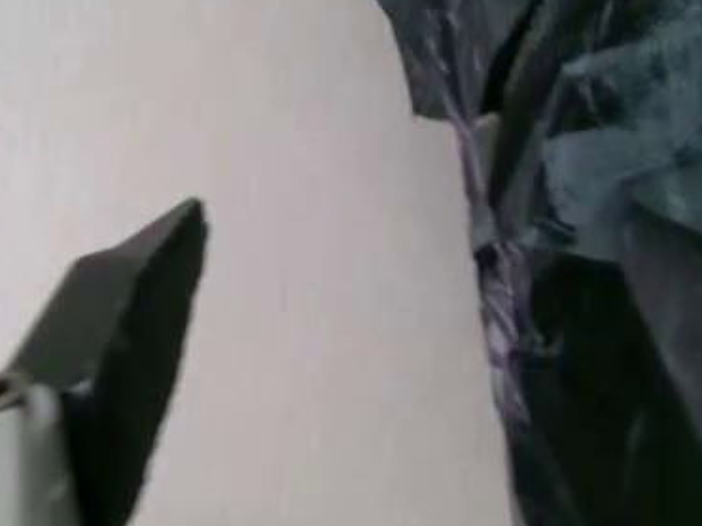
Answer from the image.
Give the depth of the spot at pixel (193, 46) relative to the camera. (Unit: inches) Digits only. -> 8.4
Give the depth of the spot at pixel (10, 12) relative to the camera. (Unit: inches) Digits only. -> 9.3
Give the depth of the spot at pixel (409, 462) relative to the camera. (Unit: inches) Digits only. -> 10.7
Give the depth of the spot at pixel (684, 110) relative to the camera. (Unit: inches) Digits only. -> 4.6
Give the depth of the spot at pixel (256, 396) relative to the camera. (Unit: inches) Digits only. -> 11.5
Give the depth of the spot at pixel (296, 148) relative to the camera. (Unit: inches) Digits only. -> 8.6
